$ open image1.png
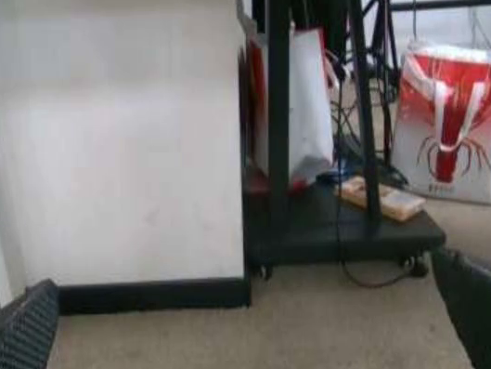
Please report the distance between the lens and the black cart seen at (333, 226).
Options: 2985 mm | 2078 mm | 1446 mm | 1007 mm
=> 1007 mm
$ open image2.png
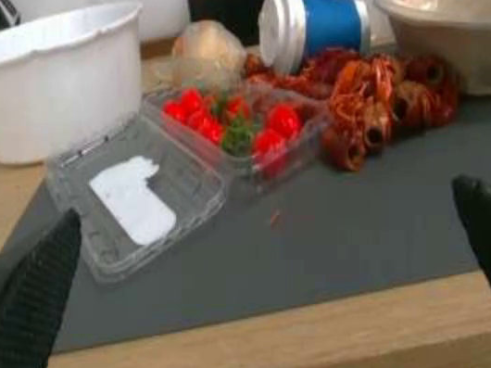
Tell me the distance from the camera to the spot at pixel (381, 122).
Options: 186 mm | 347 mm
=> 347 mm
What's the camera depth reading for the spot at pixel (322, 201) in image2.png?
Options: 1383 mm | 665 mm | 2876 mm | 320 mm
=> 320 mm
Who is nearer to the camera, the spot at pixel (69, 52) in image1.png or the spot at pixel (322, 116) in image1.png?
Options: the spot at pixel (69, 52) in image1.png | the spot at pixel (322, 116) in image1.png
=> the spot at pixel (69, 52) in image1.png
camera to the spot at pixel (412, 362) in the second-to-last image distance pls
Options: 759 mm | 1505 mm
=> 759 mm
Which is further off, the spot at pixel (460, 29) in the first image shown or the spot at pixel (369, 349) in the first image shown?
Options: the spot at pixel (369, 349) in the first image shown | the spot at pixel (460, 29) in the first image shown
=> the spot at pixel (460, 29) in the first image shown
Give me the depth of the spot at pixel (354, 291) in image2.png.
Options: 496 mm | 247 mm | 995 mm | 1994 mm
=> 247 mm
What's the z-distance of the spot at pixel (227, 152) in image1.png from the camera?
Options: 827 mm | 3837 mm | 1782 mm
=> 827 mm
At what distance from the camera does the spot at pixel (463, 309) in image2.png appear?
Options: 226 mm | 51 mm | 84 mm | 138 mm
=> 226 mm
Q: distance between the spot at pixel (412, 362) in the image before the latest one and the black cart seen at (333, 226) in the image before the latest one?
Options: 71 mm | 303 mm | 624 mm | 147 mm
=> 303 mm
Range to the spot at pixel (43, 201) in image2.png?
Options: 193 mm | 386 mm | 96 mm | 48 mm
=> 386 mm
